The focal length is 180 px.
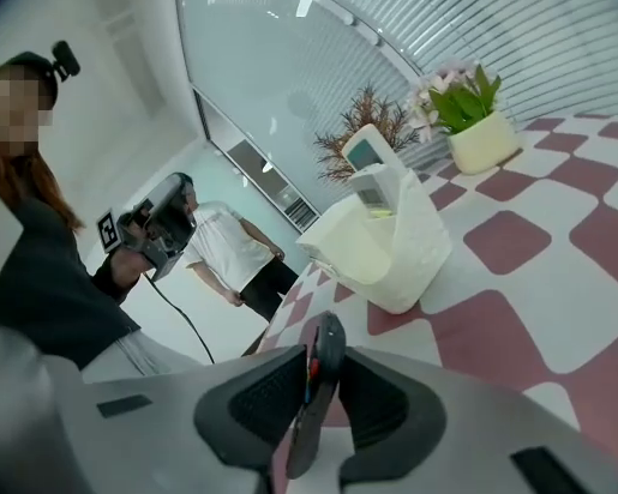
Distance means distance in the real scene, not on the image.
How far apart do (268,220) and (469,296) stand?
216.1 cm

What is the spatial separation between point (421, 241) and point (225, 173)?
2.361 m

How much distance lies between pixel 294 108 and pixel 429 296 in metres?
0.942

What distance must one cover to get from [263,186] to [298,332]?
7.327 feet

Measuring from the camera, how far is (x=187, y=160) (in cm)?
191.6

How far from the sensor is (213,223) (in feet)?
3.653

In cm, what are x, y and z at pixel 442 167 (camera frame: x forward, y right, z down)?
(36.5, 32.5, -20.3)

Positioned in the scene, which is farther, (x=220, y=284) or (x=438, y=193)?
(x=220, y=284)

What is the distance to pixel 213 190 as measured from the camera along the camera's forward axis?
1989 mm

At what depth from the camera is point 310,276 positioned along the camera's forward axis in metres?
0.485

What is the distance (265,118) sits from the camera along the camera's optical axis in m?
0.937

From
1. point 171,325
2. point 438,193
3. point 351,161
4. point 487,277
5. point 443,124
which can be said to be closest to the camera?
point 487,277

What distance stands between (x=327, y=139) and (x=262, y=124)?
0.791 metres

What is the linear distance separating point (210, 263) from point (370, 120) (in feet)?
3.718

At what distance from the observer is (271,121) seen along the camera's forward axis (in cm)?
93.0

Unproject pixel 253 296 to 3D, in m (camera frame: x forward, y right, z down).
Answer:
(1.177, -0.374, 0.332)

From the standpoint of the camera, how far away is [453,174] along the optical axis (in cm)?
30.0

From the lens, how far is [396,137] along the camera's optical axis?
0.353 metres

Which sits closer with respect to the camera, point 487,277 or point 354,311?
point 487,277

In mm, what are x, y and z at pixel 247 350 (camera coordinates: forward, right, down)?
(2022, -778, 1280)

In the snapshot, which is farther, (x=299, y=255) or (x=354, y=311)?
(x=299, y=255)

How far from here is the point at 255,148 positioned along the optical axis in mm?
1294

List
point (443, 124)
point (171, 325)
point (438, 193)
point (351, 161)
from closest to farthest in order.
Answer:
point (351, 161) < point (443, 124) < point (438, 193) < point (171, 325)
